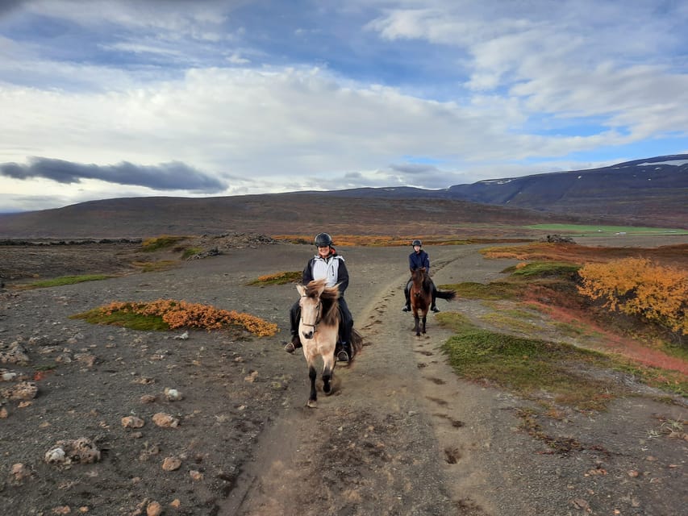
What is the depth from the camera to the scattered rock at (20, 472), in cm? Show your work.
Edges: (9, 472), (31, 472)
Real span across the view ≈ 29.2 cm
Apparent span = 31 − 9 = 22 px
Focal length ≈ 370 px
Depth = focal length × real span ÷ apparent span = 370 × 29.2 ÷ 22 = 491.1 cm
